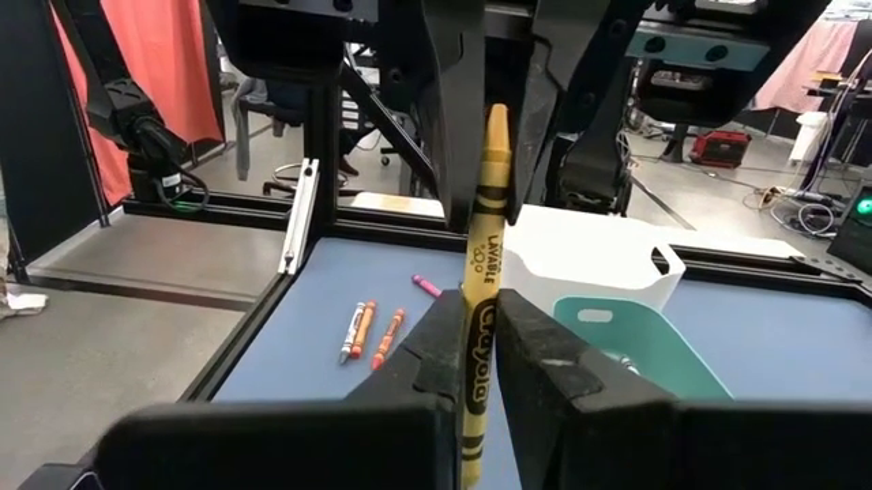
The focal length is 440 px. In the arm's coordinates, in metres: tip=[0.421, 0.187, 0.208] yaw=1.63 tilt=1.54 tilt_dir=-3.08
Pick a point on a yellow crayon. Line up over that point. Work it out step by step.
Yellow crayon: pixel (483, 278)
Spot straight below the gripper: (475, 318)
Gap right in the image ≈ 0.000 m
Gap up in the image ≈ -0.005 m, after correcting for the viewing angle (in raw pixels, the point is above the landing spot)
Image right, in the arm's axes = (cos(yaw), sin(yaw)) = (cos(1.63), sin(1.63)) = (-0.059, 0.998)
Image up, in the arm's axes = (-sin(yaw), cos(yaw)) = (-0.998, -0.059)
Move = gap right × image right + gap up × image up = 0.000 × (-0.059, 0.998) + (-0.005) × (-0.998, -0.059) = (0.005, 0.000) m
New position = tip + move = (0.421, 0.187) + (0.005, 0.000) = (0.426, 0.187) m
Length of the move = √(0.005² + 0.000²) = 0.005 m
Lined up to begin with (within 0.02 m)? 0.005 < 0.02, so yes
